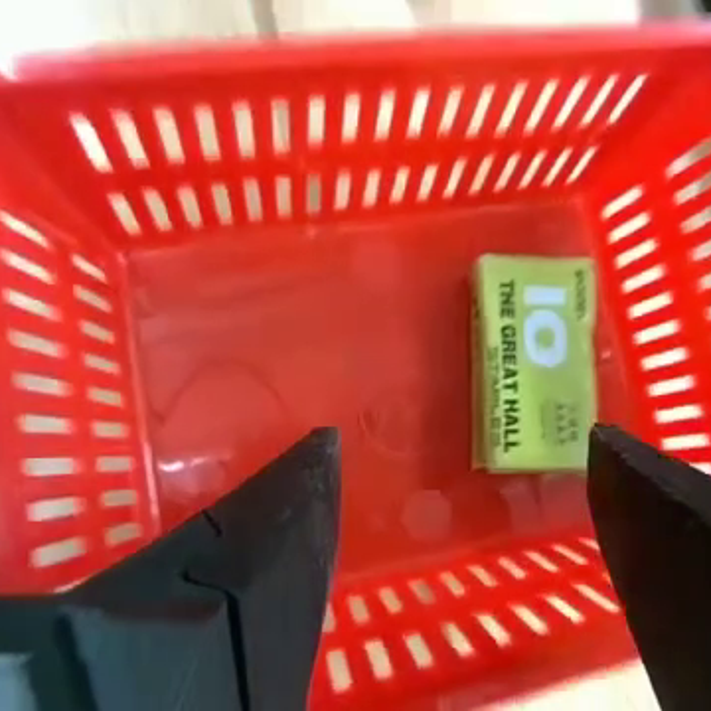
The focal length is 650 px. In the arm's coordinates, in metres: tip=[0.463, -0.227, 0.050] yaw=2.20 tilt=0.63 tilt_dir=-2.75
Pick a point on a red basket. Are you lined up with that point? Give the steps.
Red basket: pixel (226, 208)
Where the gripper would land if it went straight down: (423, 481)
Offset right in the image ≈ -0.049 m
Offset up in the image ≈ 0.059 m
Image right, in the arm's axes = (cos(yaw), sin(yaw)) = (cos(2.20), sin(2.20)) = (-0.589, 0.808)
Image up, in the arm's axes = (-sin(yaw), cos(yaw)) = (-0.808, -0.589)
Move = offset right * image right + offset up * image up = -0.049 * (-0.589, 0.808) + 0.059 * (-0.808, -0.589) = (-0.019, -0.074) m
Target = tip + move = (0.463, -0.227) + (-0.019, -0.074) = (0.444, -0.301) m
Length of the move = sqrt((-0.019)^2 + (-0.074)^2) = 0.076 m
Lined up (within 0.02 m)? 0.076 >= 0.02, so no
